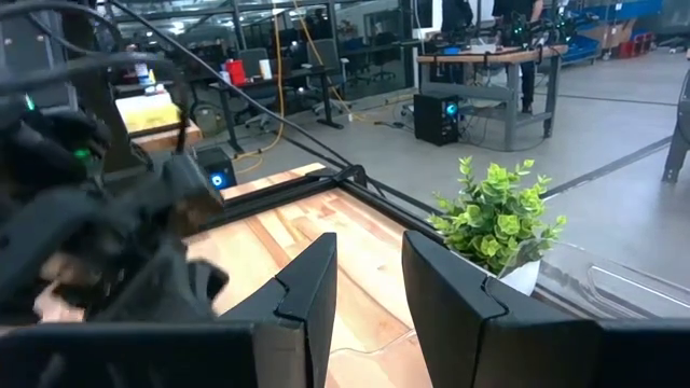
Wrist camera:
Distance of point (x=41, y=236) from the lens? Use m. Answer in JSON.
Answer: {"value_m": 0.141}
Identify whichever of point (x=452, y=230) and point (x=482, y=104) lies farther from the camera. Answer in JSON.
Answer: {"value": "point (x=482, y=104)"}
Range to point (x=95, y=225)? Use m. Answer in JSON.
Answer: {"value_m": 0.161}
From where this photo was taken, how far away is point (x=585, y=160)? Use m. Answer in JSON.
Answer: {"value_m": 2.781}
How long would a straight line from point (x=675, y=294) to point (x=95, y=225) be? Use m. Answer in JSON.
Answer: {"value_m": 0.422}
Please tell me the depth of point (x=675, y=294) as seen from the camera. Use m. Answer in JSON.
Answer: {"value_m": 0.293}
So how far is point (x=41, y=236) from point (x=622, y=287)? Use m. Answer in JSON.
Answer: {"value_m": 0.422}
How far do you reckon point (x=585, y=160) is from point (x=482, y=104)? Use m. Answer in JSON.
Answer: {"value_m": 1.112}
